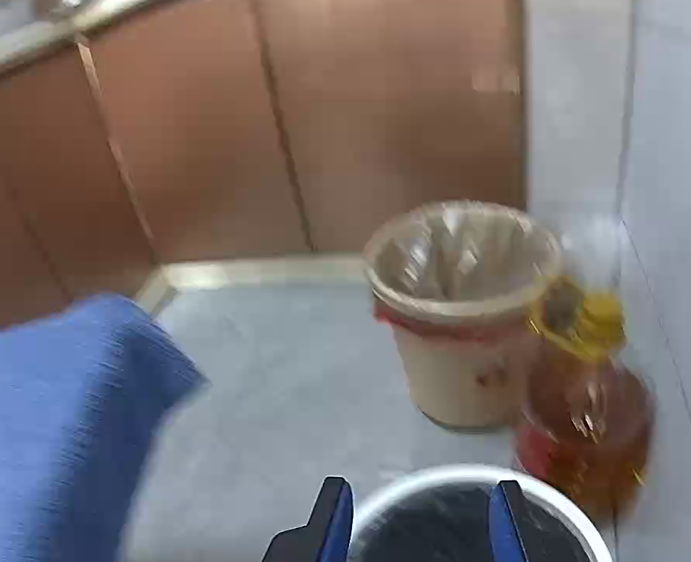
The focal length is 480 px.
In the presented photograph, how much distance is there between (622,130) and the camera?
22.74 inches

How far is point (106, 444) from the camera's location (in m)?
0.27

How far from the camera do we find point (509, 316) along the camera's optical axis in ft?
1.79

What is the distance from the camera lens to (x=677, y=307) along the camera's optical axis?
1.289 ft

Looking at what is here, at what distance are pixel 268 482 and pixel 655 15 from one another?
854mm

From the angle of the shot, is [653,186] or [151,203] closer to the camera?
[653,186]

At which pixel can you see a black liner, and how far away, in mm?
[417, 553], 403 mm

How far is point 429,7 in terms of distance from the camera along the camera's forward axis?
2.345 feet

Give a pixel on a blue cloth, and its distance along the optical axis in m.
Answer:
(20,424), 0.262 m

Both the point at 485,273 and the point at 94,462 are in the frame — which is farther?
the point at 485,273

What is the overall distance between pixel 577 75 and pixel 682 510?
1.797 feet

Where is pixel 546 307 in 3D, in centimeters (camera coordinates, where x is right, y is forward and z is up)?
(20.1, 45.4, -2.3)

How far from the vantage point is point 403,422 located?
2.513 ft

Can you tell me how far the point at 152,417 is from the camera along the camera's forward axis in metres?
0.32

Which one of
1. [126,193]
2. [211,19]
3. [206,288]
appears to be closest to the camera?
[211,19]

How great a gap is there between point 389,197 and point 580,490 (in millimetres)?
659

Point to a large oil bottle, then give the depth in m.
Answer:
[588,415], 0.442 m

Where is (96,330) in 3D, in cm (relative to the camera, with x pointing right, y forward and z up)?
(-18.7, 32.4, -2.9)

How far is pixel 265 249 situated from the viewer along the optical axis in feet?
3.67

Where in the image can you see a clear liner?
[459,307]

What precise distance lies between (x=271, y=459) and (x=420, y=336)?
35.2 centimetres
